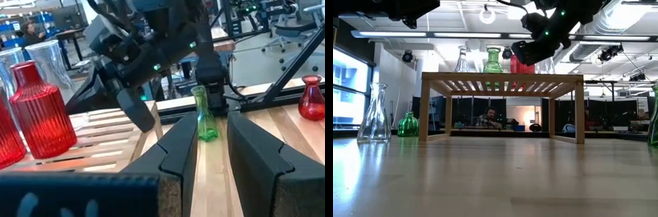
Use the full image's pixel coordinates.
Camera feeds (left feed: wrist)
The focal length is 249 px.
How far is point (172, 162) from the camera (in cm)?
6.3
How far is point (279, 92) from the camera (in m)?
0.73
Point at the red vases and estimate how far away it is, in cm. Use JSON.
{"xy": [41, 113], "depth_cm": 32.1}
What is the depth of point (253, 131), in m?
0.08
